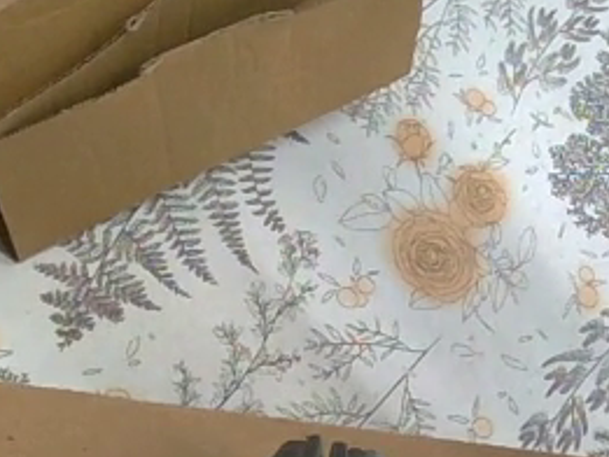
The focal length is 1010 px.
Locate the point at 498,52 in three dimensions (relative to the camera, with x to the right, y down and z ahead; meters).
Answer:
(0.095, -0.085, 0.499)

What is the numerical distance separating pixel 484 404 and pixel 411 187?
101mm

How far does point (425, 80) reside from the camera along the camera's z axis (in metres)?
0.474

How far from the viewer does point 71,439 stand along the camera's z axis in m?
0.147

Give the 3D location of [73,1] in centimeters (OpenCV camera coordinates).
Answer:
(-7.3, -7.1, 32.9)

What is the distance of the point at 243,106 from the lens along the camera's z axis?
0.381 meters

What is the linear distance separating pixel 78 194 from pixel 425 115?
0.176 metres

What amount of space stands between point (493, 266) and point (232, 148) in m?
0.130

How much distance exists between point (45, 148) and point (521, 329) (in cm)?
21.7

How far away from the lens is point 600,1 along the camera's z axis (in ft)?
1.775

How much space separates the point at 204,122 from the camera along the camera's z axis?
0.375 m

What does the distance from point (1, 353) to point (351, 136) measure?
179 millimetres

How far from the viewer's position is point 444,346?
41.7 cm

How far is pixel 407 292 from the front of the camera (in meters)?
0.422

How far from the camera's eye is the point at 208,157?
0.390 metres

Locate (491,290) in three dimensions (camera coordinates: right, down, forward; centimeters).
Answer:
(8.2, 2.8, 43.8)

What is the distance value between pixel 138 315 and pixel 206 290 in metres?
0.029

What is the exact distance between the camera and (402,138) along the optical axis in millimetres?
456
